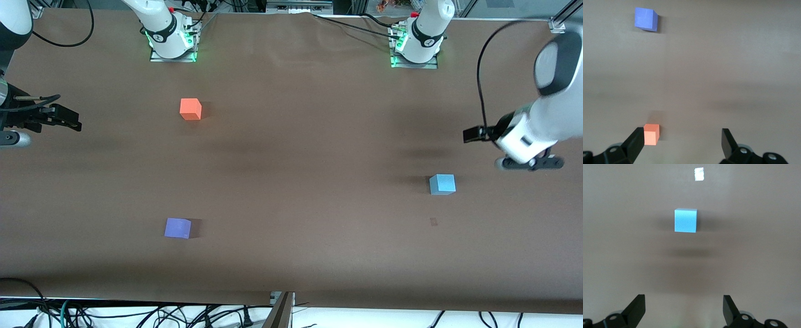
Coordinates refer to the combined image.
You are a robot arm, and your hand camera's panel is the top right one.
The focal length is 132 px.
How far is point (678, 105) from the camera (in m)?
0.568
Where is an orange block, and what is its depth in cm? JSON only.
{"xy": [651, 134], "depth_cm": 53.5}
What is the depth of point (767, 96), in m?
0.564
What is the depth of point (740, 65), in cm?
53.3
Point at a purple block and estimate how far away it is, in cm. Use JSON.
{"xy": [646, 19], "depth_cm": 43.9}
